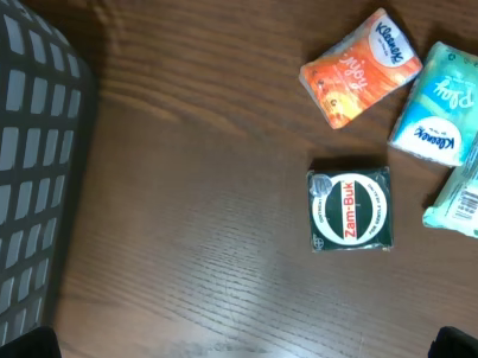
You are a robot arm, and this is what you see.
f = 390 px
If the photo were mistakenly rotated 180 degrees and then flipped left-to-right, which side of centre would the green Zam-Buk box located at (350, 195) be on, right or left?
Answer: right
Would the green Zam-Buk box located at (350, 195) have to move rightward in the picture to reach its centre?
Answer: no
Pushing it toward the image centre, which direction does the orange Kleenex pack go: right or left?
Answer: left
